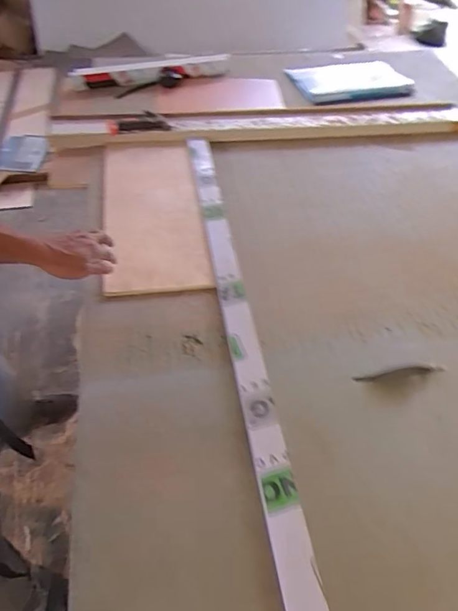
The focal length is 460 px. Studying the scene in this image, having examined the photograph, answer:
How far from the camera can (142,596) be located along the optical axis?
0.54 m

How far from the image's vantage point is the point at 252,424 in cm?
67.6

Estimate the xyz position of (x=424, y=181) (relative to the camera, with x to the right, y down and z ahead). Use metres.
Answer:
(0.493, -0.314, 1.158)

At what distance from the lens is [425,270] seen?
0.93 m

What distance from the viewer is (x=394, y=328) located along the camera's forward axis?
0.82 m

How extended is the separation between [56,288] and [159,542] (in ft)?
4.60

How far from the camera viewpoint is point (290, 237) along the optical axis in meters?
0.94

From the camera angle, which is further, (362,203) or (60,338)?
(60,338)

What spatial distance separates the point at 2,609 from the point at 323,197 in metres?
0.97

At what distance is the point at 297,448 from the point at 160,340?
286mm

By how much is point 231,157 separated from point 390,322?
59.6cm

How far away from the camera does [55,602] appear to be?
1043 mm

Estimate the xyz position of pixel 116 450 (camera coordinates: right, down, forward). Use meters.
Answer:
(-0.162, 0.209, 0.659)

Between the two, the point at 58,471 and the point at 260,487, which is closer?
the point at 260,487

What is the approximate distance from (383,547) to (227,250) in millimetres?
572

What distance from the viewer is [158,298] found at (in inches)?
33.26

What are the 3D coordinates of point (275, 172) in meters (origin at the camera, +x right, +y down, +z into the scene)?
(0.112, -0.320, 1.104)

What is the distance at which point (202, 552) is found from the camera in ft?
1.90

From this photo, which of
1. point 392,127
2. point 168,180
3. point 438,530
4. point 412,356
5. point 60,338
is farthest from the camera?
point 60,338

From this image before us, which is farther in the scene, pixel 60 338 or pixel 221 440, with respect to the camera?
pixel 60 338

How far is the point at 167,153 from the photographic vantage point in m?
1.12

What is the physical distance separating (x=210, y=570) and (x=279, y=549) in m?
0.09

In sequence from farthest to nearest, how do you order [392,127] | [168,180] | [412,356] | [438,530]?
1. [392,127]
2. [168,180]
3. [412,356]
4. [438,530]
